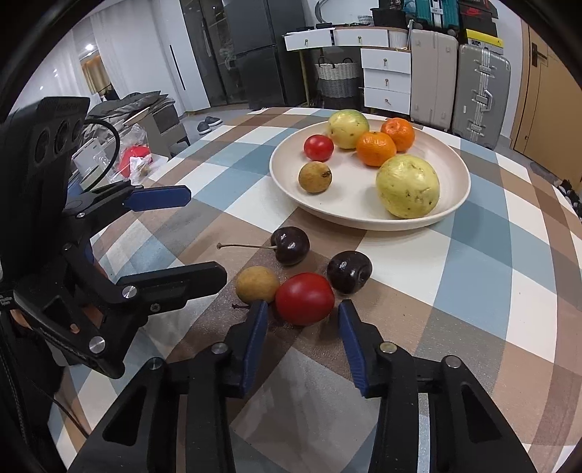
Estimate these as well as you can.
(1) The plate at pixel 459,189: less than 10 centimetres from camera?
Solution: No
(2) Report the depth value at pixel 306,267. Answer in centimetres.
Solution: The camera is 17.5 centimetres from pixel 306,267.
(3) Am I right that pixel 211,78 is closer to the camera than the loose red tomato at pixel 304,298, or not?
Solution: No
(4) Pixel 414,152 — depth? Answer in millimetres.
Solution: Its depth is about 250 millimetres.
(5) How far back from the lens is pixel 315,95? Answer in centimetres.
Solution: I'd estimate 199.5 centimetres.
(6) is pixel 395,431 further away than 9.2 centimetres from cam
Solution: No
